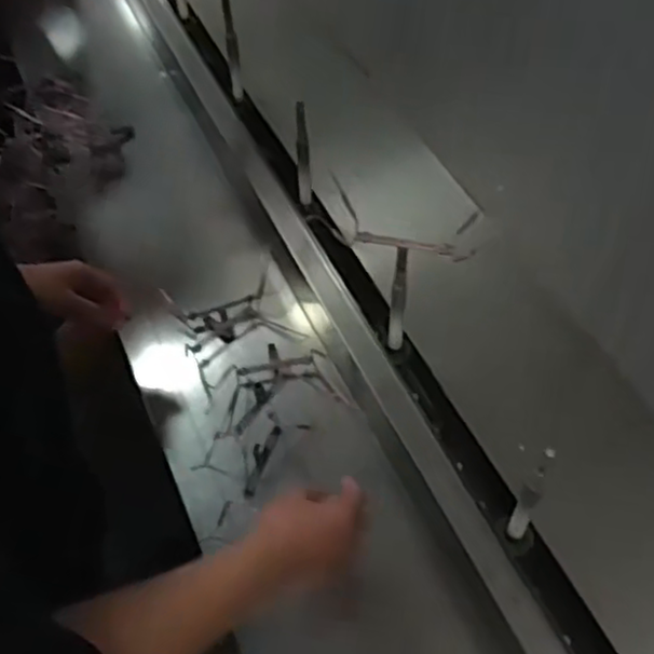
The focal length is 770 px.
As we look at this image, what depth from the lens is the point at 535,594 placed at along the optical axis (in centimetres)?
78.1

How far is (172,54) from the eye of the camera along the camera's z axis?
1407 millimetres

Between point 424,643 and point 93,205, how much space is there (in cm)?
91.4

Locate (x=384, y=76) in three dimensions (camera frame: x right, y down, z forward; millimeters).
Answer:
(90, -394, 1192)

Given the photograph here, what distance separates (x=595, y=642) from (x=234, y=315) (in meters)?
0.586

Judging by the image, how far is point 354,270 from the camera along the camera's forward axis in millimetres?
1011

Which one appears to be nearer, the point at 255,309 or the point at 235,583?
the point at 235,583

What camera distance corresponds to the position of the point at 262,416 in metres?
0.915

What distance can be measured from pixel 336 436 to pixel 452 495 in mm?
194

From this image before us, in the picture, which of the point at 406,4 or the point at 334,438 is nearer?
the point at 334,438

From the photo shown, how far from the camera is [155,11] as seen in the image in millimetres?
1492

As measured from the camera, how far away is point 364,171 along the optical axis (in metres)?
1.192

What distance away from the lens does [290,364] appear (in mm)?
1018

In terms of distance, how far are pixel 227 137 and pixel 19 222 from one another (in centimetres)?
35.2

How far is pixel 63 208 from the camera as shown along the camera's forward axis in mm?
1328

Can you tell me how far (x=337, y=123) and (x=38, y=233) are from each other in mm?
512

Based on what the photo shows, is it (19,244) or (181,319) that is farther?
(19,244)

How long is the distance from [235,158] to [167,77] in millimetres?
349

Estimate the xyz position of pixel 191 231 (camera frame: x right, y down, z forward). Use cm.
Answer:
(-30.1, -21.3, 169.8)

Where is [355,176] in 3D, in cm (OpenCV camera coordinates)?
(4.4, -23.6, 119.6)

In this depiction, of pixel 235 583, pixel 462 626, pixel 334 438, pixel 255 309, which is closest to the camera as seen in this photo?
pixel 235 583

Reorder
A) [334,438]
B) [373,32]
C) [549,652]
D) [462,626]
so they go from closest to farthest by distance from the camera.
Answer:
[549,652], [462,626], [334,438], [373,32]

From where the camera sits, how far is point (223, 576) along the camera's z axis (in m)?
0.600
